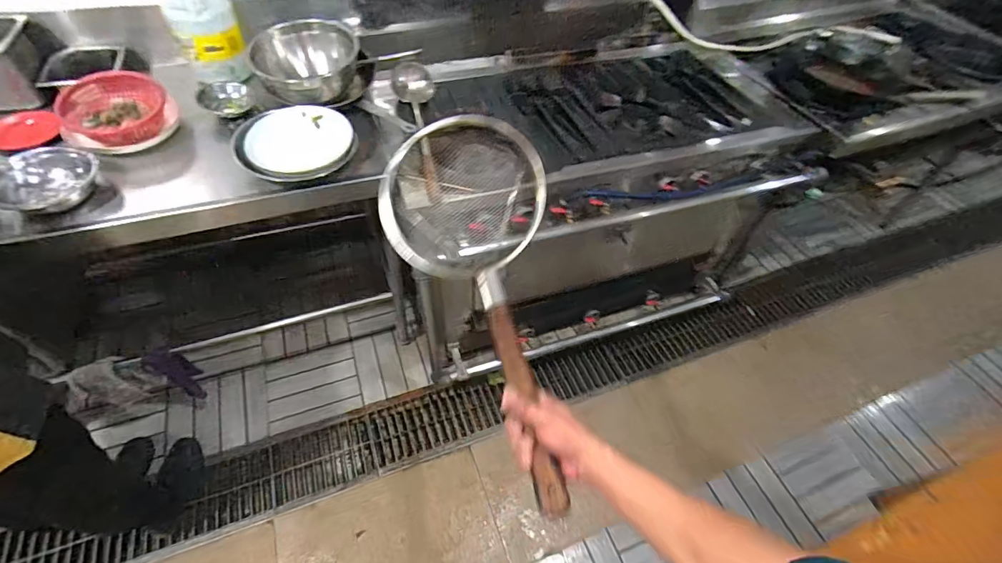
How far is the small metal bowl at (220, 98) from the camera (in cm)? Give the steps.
Edges: (196, 101), (253, 99)
Real size ≈ 13.6 cm
Size in the image = sqrt((253 - 196)^2 + (101 - 99)^2) = 57 px
Focal length ≈ 440 px
Distance from the camera = focal length * real size / size in the image = 440 * 13.6 / 57 = 105.0 cm
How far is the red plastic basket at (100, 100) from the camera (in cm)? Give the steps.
Edges: (53, 108), (165, 108)
Real size ≈ 24.8 cm
Size in the image = 165 - 53 = 112 px
Distance from the camera = focal length * real size / size in the image = 440 * 24.8 / 112 = 97.4 cm
